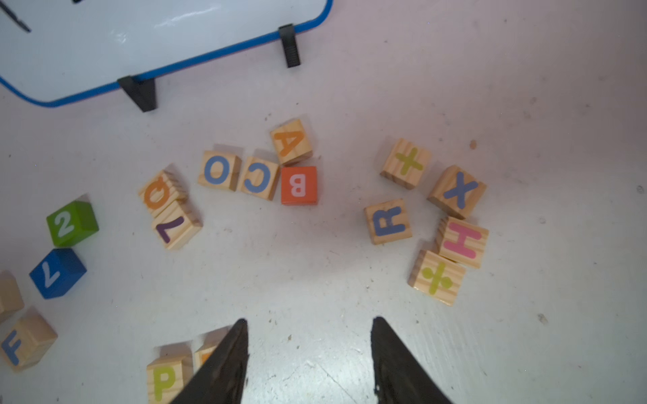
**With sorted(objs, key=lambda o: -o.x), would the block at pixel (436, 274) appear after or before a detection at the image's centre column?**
Before.

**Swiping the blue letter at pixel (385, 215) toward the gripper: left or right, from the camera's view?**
Left.

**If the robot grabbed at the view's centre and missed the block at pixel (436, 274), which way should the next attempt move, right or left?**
Right.

